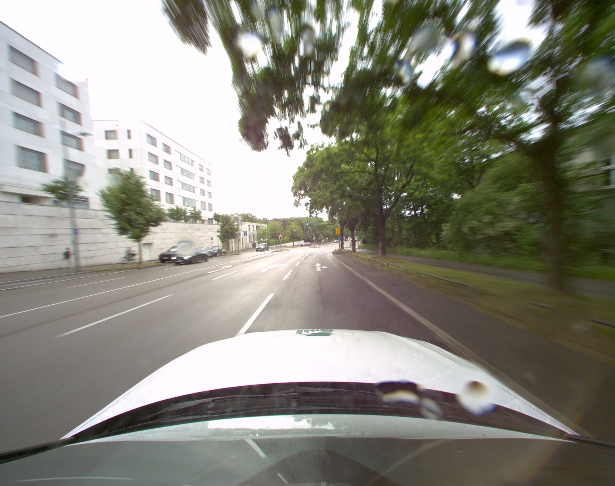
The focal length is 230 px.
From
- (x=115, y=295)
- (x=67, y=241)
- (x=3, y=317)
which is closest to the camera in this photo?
(x=3, y=317)

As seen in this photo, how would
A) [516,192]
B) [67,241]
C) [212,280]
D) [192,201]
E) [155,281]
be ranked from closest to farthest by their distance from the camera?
[212,280], [155,281], [516,192], [67,241], [192,201]

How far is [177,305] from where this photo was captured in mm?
6168

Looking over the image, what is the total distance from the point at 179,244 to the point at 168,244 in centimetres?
265

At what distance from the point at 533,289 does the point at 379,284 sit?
3.91 m

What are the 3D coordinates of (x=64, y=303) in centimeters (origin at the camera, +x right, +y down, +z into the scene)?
(-741, 183, 691)

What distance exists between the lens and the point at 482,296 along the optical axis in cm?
518

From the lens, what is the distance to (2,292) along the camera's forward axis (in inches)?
391

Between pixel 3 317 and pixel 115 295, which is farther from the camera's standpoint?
pixel 115 295

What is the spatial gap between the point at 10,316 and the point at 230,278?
6.15m

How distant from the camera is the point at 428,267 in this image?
35.4 feet

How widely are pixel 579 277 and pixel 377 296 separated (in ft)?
23.8

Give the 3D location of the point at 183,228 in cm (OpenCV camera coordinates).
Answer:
(-2132, -220, 3821)

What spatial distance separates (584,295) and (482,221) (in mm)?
8614

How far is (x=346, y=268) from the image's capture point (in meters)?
13.8

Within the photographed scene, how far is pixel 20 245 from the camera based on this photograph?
55.7 ft

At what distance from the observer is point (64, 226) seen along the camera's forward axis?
19964mm

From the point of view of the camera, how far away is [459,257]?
1434 cm

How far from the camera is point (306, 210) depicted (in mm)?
31738

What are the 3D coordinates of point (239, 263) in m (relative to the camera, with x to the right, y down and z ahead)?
(-5.92, 1.79, 18.84)

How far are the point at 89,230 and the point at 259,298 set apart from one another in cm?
2537

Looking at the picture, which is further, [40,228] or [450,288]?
[40,228]

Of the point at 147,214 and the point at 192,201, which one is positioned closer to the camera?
the point at 147,214
